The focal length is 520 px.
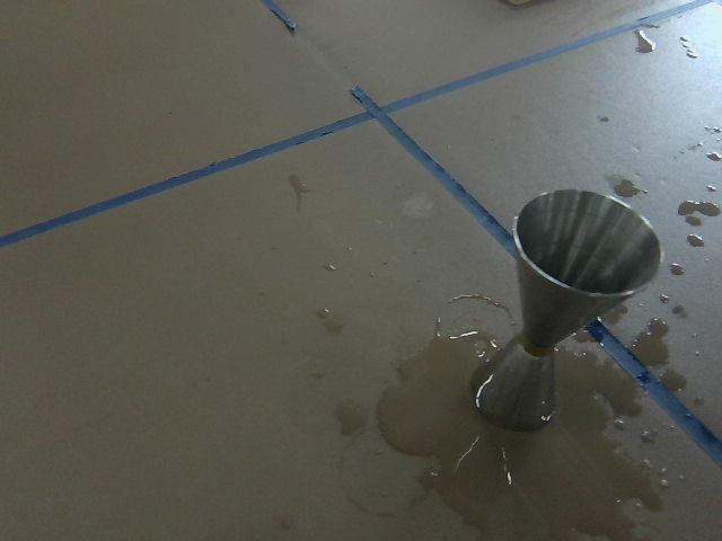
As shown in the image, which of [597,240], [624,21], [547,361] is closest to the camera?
[597,240]

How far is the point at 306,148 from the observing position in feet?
1.274

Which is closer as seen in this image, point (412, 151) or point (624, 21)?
point (412, 151)

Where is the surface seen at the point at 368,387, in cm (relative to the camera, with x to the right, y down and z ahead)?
(0.3, 5.8, 26.7)

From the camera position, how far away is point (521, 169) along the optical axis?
0.370 meters

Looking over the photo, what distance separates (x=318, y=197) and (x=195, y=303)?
109mm

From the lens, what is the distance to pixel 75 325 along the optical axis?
29.4cm

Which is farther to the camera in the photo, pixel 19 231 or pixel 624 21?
pixel 624 21

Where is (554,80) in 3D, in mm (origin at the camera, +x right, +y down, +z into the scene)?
(162, -162, 440)

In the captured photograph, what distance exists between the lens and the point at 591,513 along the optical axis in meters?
0.227

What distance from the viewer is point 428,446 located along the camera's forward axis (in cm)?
24.7

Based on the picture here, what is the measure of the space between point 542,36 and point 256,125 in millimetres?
281

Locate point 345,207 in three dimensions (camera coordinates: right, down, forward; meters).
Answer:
(-0.011, -0.044, 0.348)

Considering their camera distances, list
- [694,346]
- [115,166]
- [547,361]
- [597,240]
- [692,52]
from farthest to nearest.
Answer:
[692,52] → [115,166] → [694,346] → [547,361] → [597,240]

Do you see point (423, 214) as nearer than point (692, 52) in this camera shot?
Yes

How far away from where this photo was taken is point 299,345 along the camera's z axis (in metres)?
0.283

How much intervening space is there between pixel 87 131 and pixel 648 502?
0.437m

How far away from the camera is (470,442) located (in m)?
0.248

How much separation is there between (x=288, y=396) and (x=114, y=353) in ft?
0.326

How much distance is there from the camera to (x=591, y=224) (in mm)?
190

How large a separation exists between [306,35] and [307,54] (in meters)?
0.036

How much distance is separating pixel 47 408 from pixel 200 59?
33.5 centimetres

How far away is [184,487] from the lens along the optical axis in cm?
23.8
